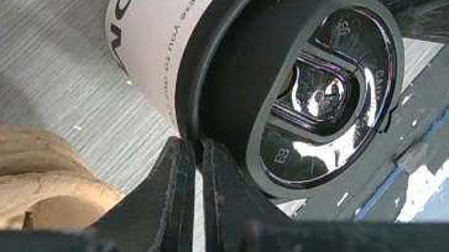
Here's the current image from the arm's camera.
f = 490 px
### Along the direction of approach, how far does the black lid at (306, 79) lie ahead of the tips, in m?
0.017 meters

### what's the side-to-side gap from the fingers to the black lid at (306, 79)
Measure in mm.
34 millimeters right

